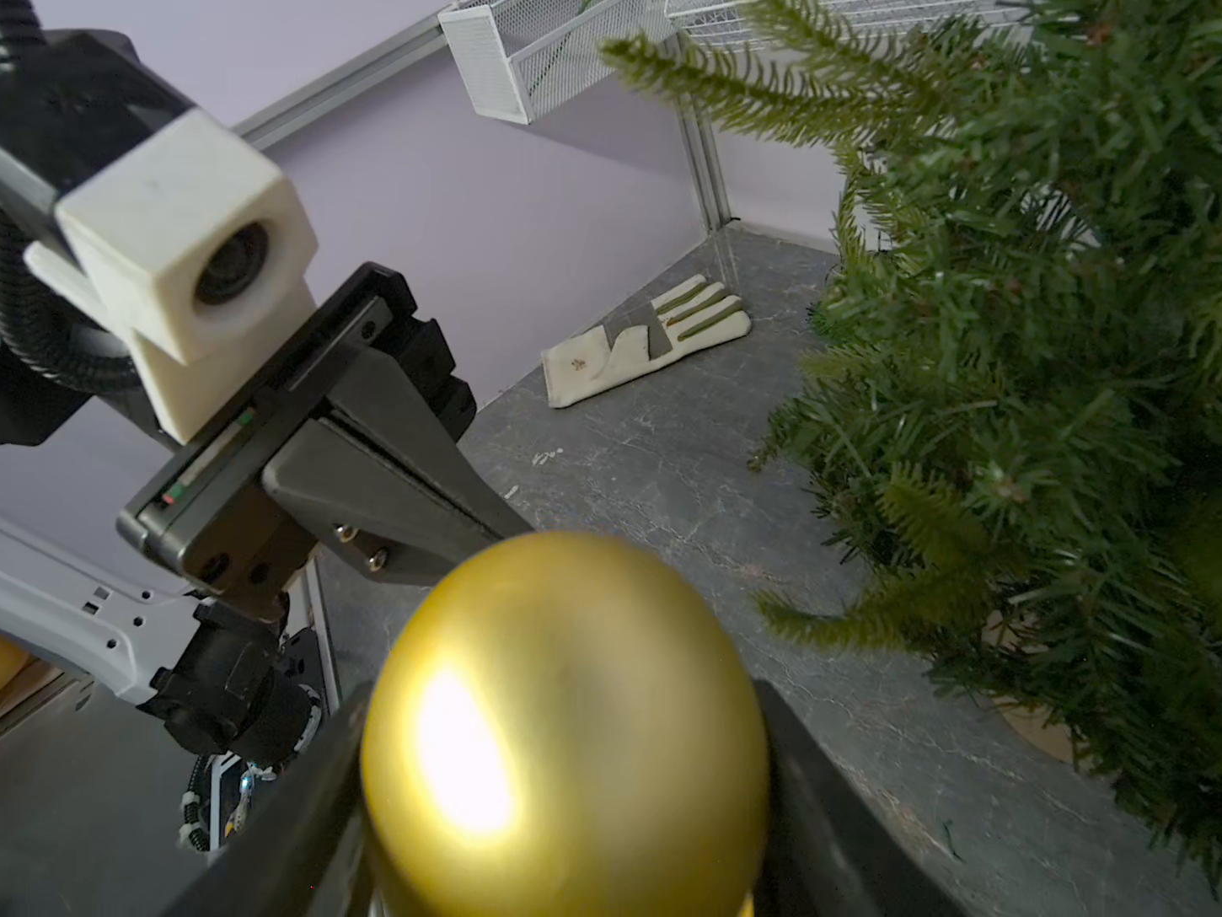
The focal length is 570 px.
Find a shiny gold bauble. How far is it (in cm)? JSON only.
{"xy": [564, 757], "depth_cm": 6.3}
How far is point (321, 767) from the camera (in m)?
0.071
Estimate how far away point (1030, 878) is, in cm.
27.9
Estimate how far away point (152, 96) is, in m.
0.091
